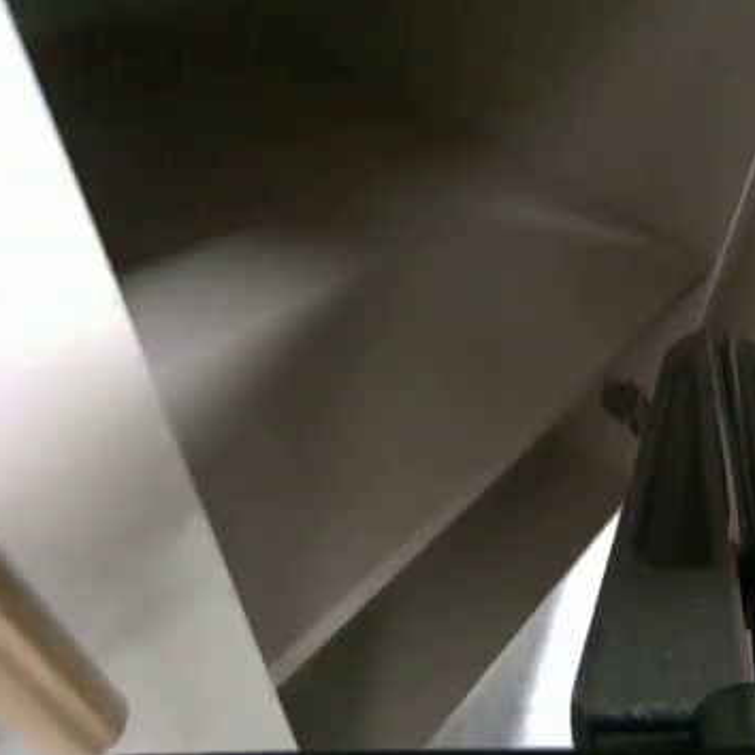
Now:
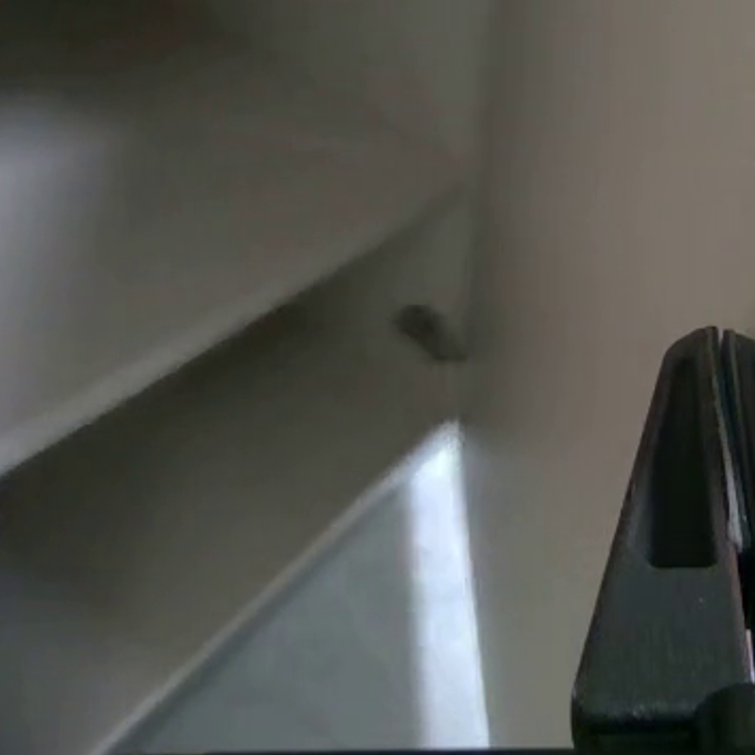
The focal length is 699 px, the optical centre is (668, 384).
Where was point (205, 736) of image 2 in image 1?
out of view
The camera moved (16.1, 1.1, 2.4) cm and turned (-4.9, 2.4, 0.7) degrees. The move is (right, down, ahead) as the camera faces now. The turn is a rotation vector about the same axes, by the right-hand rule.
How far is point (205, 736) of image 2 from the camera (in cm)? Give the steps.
Match in image 1: out of view, so can't triangulate
Depth by eye ≈ 54.4 cm
